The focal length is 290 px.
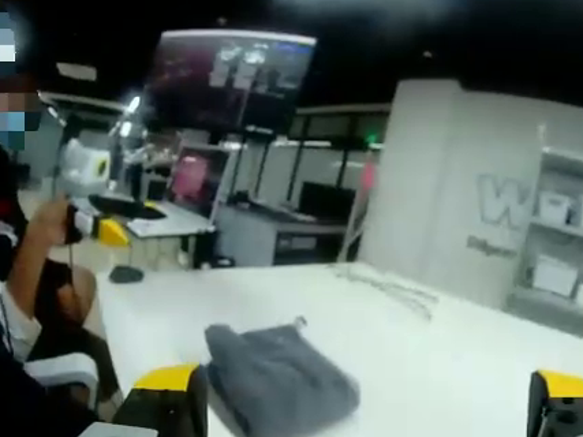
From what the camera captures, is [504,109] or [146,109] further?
[504,109]

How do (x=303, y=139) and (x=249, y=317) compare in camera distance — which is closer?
(x=249, y=317)

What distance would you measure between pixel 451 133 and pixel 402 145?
54.9 cm

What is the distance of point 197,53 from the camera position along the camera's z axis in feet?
2.805

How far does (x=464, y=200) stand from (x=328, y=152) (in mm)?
2444

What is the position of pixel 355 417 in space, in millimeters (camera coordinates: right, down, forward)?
(77, 283, 338)

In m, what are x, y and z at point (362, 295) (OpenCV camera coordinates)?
(0.229, 0.254, 0.911)

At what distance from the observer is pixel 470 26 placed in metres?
1.819

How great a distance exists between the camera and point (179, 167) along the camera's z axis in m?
1.036

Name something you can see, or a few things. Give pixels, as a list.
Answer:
- seated person (0, 242)

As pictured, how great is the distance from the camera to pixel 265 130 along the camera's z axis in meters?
0.858

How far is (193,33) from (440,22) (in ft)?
7.511

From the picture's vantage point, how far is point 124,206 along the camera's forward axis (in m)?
0.441

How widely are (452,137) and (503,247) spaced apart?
126.9cm

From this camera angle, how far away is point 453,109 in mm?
2552

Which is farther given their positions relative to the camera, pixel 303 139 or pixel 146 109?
pixel 303 139

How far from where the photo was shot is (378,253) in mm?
2967

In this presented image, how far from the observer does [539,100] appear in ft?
6.435
